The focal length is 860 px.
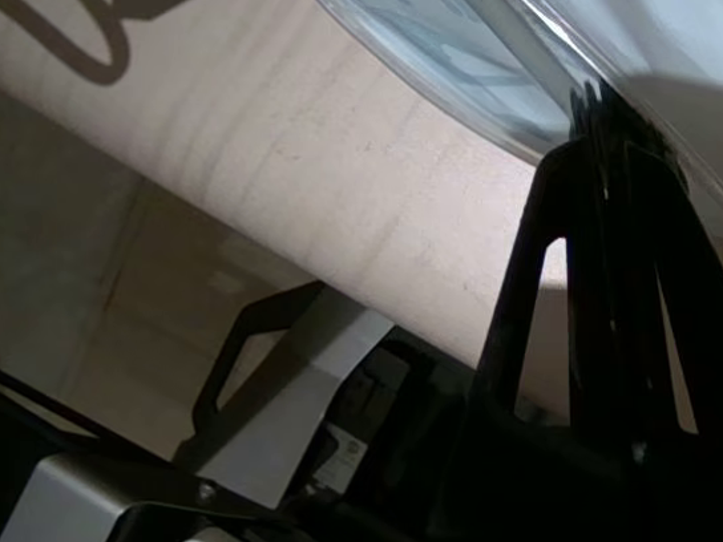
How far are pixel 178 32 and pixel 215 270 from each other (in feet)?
3.105

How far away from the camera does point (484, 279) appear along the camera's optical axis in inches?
11.84

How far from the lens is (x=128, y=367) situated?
1.339 m

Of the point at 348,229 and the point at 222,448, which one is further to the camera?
the point at 222,448

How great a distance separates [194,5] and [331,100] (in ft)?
0.214

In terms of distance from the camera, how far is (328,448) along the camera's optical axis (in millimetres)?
960

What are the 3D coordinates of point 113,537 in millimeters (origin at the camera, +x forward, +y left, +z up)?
(478, 121, -133)

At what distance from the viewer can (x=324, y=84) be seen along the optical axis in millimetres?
318

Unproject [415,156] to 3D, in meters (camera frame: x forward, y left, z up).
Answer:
(0.308, -0.020, 0.042)

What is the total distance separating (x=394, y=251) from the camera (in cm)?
31.5

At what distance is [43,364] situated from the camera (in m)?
1.394

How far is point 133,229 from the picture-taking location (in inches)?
51.80

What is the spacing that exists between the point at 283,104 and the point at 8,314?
119.6 cm

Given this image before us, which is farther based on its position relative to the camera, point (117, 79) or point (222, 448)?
point (222, 448)

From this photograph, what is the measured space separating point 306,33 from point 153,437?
109.6 centimetres

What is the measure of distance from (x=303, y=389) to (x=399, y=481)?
151 mm

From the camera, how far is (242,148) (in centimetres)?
33.2

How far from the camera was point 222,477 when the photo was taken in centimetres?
96.8

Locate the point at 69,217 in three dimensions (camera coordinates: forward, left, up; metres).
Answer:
(1.356, 0.416, 0.084)

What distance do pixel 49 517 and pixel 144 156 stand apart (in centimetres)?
22.9
